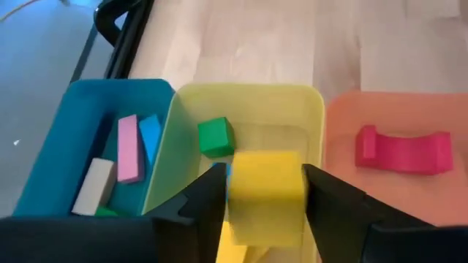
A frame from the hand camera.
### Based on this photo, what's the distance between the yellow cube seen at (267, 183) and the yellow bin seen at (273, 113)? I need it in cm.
~14.5 centimetres

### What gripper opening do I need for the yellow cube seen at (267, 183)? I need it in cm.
~2.8 centimetres

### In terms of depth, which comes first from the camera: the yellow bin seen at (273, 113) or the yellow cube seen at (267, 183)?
the yellow cube

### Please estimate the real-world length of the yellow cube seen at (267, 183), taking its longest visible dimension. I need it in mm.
~40 millimetres

